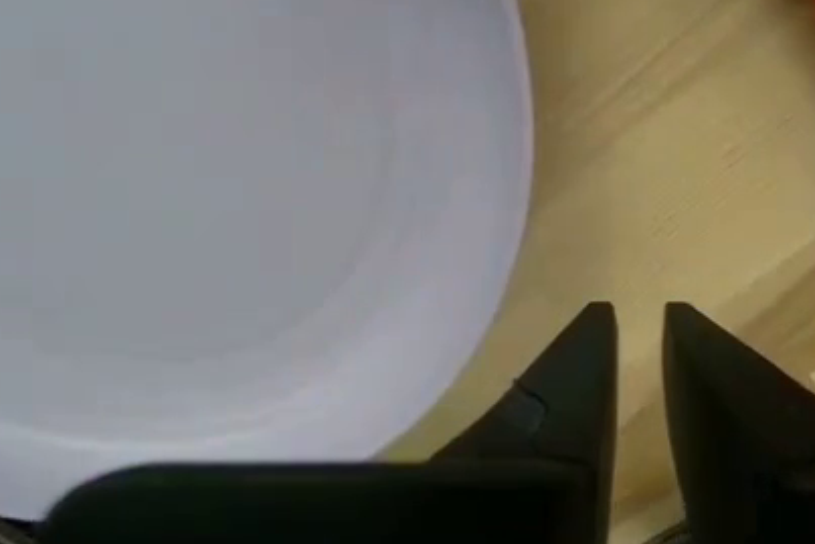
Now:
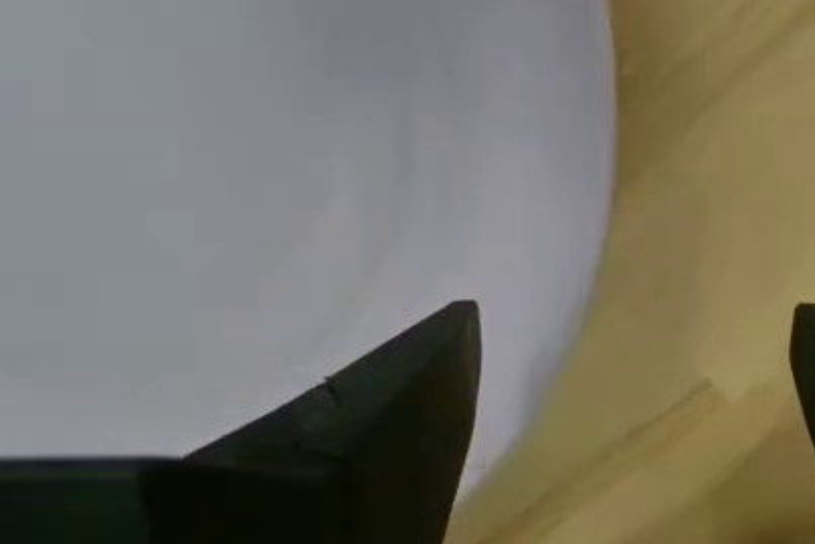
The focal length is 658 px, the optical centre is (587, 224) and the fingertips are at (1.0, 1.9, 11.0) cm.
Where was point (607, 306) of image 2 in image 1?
[528, 292]
